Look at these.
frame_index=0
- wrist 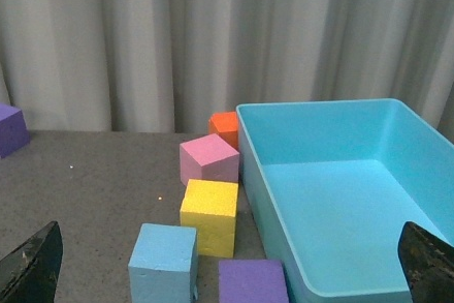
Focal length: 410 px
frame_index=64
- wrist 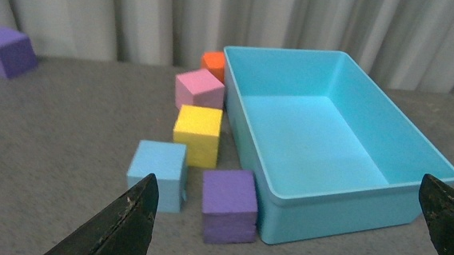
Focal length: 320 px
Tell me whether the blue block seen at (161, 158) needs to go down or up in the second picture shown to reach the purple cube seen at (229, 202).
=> down
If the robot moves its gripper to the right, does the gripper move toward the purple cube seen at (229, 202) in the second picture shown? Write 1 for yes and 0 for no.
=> 0
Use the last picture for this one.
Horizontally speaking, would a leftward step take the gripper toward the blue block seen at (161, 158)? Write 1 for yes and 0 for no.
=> 1
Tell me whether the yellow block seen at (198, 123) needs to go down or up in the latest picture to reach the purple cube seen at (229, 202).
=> down
